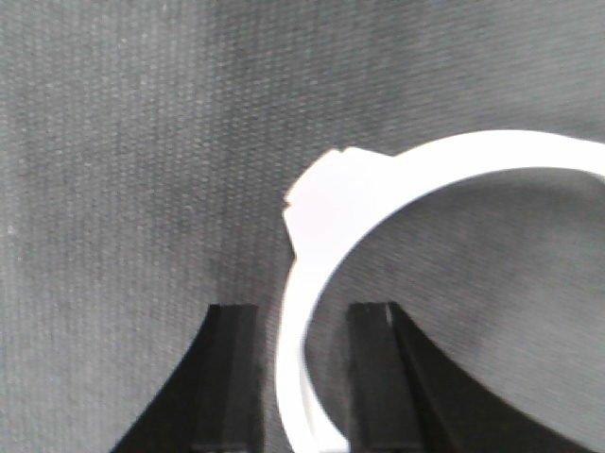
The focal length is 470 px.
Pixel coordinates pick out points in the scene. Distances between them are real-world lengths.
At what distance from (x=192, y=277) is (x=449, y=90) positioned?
91 millimetres

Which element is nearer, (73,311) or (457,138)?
(457,138)

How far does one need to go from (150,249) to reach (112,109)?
42 millimetres

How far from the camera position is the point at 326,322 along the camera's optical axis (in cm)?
14.5

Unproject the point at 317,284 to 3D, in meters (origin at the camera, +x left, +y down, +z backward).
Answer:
(-0.003, 0.017, -0.111)

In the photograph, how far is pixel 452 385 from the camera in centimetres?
7.9

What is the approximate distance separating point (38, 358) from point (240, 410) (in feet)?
0.356

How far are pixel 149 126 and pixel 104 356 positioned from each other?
0.076 meters

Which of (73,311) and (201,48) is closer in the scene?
(201,48)

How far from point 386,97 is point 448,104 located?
17 mm

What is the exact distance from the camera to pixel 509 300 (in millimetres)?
140

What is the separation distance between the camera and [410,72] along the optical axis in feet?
0.406

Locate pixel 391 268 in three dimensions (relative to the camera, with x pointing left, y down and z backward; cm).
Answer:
(-2.6, 1.7, -13.9)

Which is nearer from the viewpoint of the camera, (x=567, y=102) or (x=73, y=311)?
(x=567, y=102)

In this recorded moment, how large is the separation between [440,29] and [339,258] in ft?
0.211

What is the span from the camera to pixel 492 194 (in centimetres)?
13.1

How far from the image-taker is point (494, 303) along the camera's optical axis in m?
0.140

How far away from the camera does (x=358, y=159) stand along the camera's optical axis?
0.126 m

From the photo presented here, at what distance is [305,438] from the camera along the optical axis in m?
0.135

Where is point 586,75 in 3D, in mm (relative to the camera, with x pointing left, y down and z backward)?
(-73, -35, -122)

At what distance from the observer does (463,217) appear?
5.25 inches
